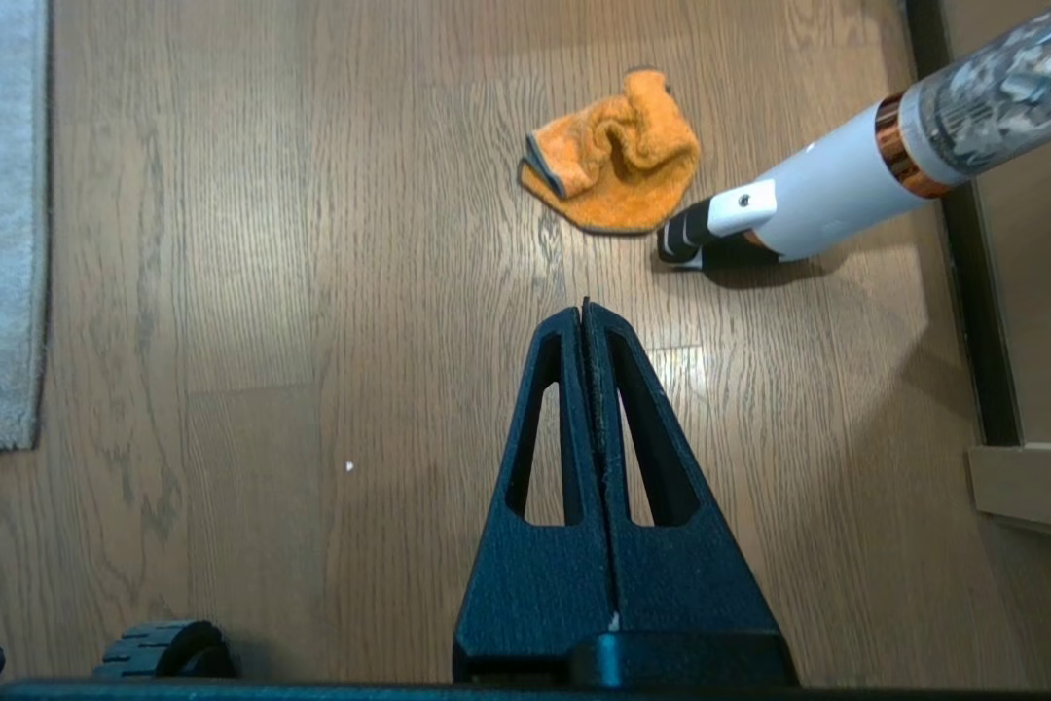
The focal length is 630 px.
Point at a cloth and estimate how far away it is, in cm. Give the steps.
Pixel: (614, 154)
Edges: (550, 207), (688, 122)
Apparent span = sqrt((688 - 550)**2 + (207 - 122)**2) = 162 px
Real span ~ 15.2 cm
Distance from the camera = focal length * real span / apparent span = 630 * 15.2 / 162 = 59.1 cm
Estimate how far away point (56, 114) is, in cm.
65.7
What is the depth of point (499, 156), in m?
0.639
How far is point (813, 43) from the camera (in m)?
0.655
